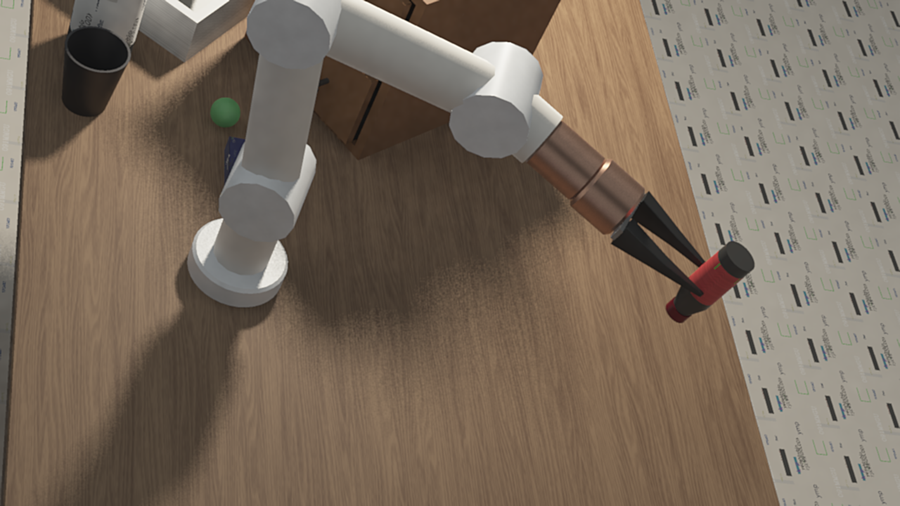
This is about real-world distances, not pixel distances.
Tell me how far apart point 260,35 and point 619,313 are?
29.14 inches

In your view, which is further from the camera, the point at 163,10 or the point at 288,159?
the point at 163,10

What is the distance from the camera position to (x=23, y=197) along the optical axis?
2110mm

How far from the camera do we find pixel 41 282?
2035mm

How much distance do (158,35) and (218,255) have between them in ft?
1.36

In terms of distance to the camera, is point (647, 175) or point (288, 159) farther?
point (647, 175)

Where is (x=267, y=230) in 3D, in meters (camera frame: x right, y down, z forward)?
(-0.214, -0.027, 2.017)

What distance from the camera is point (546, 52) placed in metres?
2.65

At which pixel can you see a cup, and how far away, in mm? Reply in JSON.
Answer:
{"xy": [92, 69], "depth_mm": 2158}

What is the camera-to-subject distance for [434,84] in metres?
1.91

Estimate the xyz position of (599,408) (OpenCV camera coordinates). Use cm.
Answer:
(19.2, 20.0, 220.9)

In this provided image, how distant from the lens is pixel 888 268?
4107 millimetres

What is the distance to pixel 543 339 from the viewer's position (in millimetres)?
2255

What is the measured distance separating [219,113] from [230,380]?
0.42 metres

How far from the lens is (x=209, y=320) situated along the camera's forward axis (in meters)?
2.08

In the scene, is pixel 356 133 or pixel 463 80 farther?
pixel 356 133

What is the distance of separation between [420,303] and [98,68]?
52.2 centimetres

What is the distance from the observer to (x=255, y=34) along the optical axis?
1.82m
